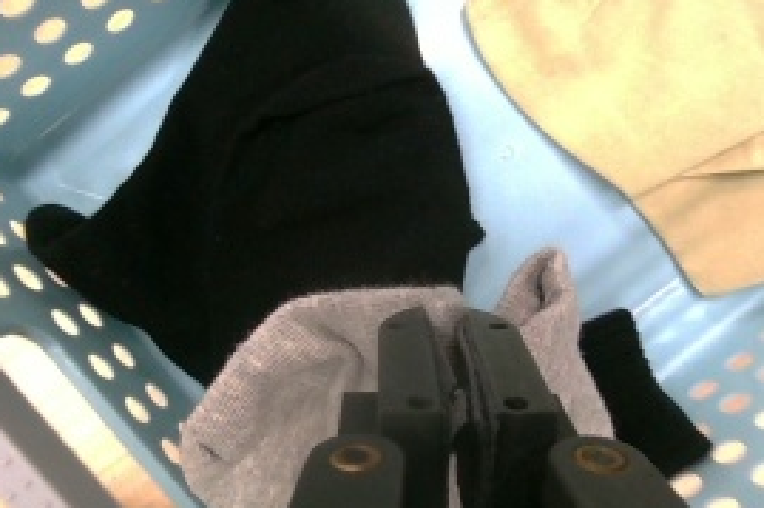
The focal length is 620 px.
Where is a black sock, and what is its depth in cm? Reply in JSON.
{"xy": [651, 427], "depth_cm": 18.0}
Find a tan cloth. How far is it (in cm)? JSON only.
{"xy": [657, 72], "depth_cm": 19.7}
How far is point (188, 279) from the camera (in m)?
0.185
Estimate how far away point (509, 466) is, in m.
0.079
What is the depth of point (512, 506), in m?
0.080
